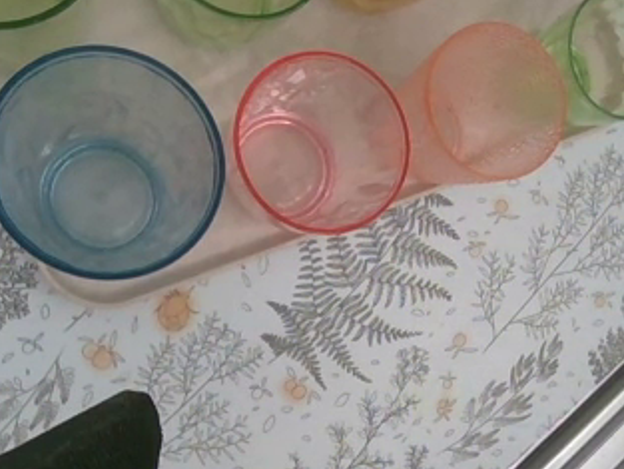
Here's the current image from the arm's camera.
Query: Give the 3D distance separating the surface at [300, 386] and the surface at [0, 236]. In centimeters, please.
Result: 17.7 cm
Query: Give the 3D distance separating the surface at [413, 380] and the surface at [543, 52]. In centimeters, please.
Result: 20.3 cm
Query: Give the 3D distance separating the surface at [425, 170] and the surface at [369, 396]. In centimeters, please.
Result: 13.9 cm
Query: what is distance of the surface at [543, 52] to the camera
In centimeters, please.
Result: 39.0 cm
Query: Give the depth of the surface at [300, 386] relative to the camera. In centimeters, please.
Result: 44.9 cm
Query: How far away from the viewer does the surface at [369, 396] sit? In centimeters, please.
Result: 46.0 cm
